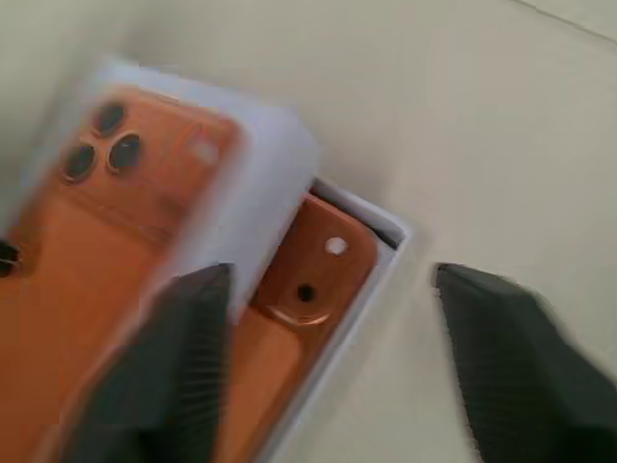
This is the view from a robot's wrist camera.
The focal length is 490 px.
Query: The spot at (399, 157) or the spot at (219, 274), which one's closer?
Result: The spot at (219, 274) is nearer the lens.
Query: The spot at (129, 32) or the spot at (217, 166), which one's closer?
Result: The spot at (217, 166) is nearer the lens.
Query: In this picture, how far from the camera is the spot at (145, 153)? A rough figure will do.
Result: I'd say 152 mm.
